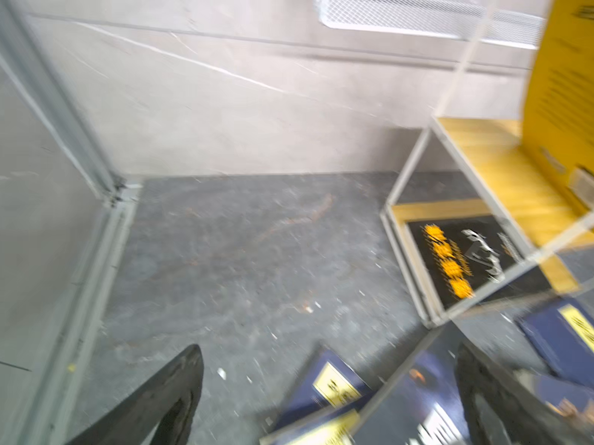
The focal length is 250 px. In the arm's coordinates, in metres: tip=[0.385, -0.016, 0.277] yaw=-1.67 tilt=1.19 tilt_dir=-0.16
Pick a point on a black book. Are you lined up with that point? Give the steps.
Black book: at (467, 252)
Where the gripper would land if lowered straight down: (297, 421)
Gap right in the image ≈ 0.262 m
Gap up in the image ≈ 0.203 m
Image right, in the arm's axes = (cos(yaw), sin(yaw)) = (cos(-1.67), sin(-1.67)) = (-0.099, -0.995)
Image up, in the arm's axes = (-sin(yaw), cos(yaw)) = (0.995, -0.099)
Move = gap right × image right + gap up × image up = 0.262 × (-0.099, -0.995) + 0.203 × (0.995, -0.099) = (0.176, -0.281) m
Goal = tip + move = (0.385, -0.016) + (0.176, -0.281) = (0.561, -0.297) m
Distance to move = √(0.176² + (-0.281)²) = 0.332 m
Lined up (within 0.02 m)? 0.332 ≥ 0.02, so no
